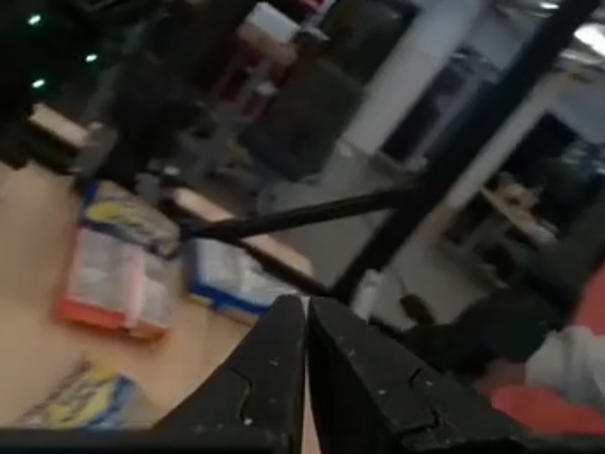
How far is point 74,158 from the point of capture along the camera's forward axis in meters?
0.752

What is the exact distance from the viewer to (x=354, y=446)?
7.6cm

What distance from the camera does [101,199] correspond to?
645 millimetres

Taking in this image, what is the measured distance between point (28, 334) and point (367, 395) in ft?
1.545

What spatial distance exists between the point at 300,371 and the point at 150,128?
0.669m

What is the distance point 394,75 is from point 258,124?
182.2 centimetres

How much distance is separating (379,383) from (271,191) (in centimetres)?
382.8

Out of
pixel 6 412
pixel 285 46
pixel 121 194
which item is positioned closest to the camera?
pixel 6 412

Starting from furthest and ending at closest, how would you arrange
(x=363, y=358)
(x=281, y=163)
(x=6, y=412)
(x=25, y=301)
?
1. (x=281, y=163)
2. (x=25, y=301)
3. (x=6, y=412)
4. (x=363, y=358)

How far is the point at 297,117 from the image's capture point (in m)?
3.655

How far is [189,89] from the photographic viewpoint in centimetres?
70.1

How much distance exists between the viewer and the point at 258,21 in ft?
8.634

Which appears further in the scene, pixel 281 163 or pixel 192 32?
pixel 281 163

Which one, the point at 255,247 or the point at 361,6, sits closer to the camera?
the point at 255,247

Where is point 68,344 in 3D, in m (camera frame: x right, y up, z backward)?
(-0.208, -0.105, -0.486)

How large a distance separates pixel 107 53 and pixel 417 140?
15.866 feet

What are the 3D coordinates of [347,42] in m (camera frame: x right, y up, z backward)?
(0.367, 1.538, -4.751)

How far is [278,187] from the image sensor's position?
392.9cm

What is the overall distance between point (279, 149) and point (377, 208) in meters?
2.868

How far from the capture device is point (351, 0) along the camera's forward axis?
15.149 feet

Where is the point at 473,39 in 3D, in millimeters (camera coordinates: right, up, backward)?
(1448, 1605, -4935)

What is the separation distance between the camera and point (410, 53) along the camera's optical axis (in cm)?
488.5
